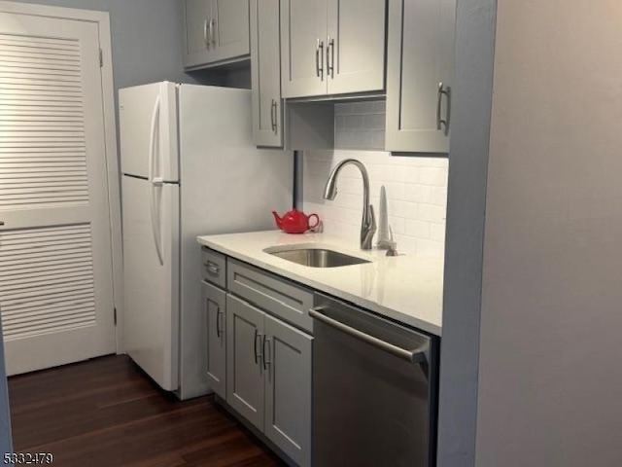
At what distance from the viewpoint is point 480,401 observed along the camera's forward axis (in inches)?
52.9

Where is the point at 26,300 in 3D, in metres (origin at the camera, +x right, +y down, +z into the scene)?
(-1.70, 0.40, 3.54)

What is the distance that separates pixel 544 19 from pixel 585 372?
34.9 inches

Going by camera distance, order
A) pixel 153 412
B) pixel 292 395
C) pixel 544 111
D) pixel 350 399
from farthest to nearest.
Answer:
pixel 153 412 > pixel 292 395 > pixel 350 399 > pixel 544 111

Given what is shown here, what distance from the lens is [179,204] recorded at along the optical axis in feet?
10.1

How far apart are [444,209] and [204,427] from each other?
5.18ft

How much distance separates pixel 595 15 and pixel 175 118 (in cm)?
210

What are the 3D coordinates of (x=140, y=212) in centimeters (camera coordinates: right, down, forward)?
(-97, -12, 335)

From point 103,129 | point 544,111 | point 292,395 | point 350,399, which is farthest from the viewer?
point 103,129

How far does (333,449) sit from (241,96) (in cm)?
188

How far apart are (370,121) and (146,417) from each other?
1.88 metres

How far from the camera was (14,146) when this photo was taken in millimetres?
3393

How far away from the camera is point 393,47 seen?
219cm

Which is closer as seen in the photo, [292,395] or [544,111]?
[544,111]

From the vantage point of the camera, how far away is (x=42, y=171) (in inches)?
138

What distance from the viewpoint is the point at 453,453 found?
55.3 inches

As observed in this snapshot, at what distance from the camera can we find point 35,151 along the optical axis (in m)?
3.46

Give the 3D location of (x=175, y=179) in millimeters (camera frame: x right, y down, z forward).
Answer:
(-698, -278, 3035)

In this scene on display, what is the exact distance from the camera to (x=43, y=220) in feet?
11.6

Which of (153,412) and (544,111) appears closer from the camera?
(544,111)

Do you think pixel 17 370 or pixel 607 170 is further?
pixel 17 370

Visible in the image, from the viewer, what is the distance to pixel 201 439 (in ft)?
9.22

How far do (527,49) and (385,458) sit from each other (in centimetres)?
130
